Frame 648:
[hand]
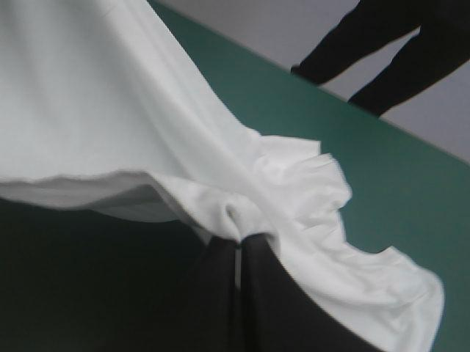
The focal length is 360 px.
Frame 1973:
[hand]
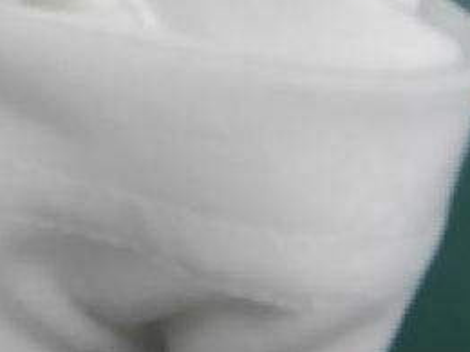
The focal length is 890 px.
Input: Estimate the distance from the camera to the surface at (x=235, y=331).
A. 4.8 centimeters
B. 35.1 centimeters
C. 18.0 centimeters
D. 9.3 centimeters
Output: D. 9.3 centimeters
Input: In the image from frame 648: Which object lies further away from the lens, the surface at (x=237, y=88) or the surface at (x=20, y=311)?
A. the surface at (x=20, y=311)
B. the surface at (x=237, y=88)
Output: B. the surface at (x=237, y=88)
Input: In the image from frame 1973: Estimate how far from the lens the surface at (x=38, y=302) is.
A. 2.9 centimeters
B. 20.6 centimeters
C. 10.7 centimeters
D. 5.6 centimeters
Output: C. 10.7 centimeters
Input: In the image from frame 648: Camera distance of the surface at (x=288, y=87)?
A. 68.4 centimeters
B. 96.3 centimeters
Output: A. 68.4 centimeters
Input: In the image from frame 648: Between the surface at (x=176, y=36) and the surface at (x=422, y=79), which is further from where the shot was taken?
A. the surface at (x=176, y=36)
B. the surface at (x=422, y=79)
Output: B. the surface at (x=422, y=79)
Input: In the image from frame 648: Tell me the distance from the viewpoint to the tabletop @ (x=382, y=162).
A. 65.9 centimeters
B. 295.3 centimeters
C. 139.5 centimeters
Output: A. 65.9 centimeters
